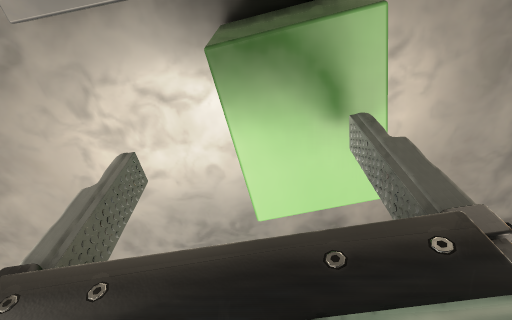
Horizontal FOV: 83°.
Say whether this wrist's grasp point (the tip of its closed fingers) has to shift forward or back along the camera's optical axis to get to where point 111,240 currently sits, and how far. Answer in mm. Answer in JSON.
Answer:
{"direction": "back", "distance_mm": 34}

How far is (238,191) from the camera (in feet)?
0.99

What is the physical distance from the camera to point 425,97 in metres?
0.25

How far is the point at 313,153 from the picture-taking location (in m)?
0.17

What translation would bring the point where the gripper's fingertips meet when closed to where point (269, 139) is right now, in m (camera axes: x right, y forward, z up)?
(0.015, 0.016, 0.007)

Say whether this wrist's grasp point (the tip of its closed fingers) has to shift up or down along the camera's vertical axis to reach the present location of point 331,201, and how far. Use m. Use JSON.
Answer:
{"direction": "down", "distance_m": 0.033}

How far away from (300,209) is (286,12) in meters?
0.13

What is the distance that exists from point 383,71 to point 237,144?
0.287 ft

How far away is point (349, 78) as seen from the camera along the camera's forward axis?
15.1cm

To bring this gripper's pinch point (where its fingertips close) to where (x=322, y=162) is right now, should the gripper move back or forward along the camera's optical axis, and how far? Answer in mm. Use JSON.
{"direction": "forward", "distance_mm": 25}

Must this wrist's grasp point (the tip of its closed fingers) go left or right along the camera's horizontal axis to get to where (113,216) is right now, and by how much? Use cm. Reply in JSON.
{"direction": "left", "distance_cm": 5.4}

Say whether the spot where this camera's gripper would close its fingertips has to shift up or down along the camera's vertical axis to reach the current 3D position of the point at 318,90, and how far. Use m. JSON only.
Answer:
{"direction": "up", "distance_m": 0.032}

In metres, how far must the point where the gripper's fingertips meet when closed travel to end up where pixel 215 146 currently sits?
0.12

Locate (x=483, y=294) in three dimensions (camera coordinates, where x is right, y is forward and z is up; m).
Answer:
(0.037, 0.047, -0.022)

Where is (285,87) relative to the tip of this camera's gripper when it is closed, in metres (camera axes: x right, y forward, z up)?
(0.023, 0.000, 0.033)

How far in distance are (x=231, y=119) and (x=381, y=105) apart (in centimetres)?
8.3

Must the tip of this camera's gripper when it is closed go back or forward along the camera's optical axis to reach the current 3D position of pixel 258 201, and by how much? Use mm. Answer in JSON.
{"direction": "forward", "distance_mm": 40}

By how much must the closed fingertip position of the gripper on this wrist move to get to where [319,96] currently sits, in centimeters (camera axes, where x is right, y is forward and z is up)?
(4.1, 0.3, 2.9)

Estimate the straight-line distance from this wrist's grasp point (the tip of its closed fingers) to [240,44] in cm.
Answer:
5.2

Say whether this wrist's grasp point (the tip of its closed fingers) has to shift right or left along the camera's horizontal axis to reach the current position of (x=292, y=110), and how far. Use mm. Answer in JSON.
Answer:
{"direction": "right", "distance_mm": 27}
